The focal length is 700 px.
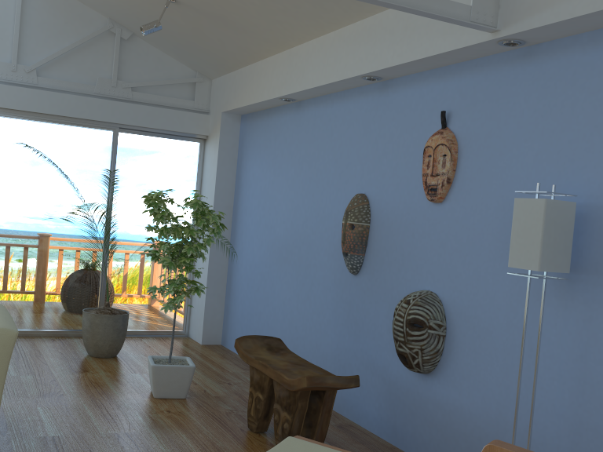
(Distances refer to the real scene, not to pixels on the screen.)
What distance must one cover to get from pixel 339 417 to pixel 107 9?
4.05 metres

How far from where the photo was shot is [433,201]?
3904mm

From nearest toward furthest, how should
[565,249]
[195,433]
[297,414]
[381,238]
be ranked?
[565,249] → [297,414] → [195,433] → [381,238]

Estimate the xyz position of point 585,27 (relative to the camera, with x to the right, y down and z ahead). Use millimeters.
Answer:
(1207, -848, 3038)

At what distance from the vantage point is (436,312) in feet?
12.4

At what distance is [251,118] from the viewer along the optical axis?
637cm

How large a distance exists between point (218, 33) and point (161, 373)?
2742 millimetres

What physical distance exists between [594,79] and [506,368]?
1373 millimetres

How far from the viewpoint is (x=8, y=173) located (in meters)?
6.01

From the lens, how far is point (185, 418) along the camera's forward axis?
4208 millimetres

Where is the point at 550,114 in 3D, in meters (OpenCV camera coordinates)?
(1.14, -0.51, 3.26)

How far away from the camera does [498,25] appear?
3309 millimetres

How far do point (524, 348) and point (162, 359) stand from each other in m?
2.51

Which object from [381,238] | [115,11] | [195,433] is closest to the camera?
[195,433]

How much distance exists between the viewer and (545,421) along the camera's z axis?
10.3 feet

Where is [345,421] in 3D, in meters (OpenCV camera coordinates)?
(0.28, 1.26, 4.51)

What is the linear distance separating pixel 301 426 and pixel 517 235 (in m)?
1.55

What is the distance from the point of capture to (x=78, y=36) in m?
6.26

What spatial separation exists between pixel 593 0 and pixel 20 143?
445 cm

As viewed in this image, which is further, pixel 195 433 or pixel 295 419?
pixel 195 433

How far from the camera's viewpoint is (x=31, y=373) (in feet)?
16.1

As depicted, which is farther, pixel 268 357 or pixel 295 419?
pixel 268 357

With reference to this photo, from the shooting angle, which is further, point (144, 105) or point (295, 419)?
point (144, 105)
